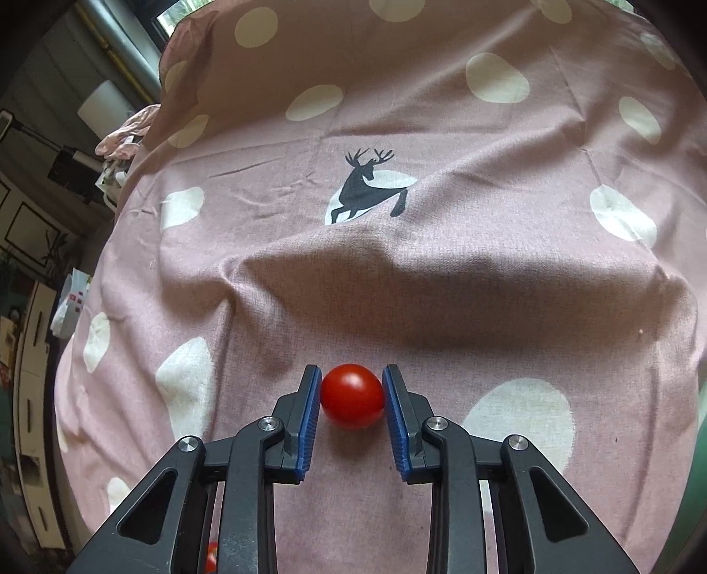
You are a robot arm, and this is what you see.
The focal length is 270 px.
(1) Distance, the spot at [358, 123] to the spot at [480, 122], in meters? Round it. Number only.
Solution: 0.11
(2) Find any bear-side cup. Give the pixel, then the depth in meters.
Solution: not in this picture
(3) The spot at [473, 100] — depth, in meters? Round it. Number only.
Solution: 0.18
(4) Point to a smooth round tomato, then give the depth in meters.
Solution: [351, 396], 0.11m
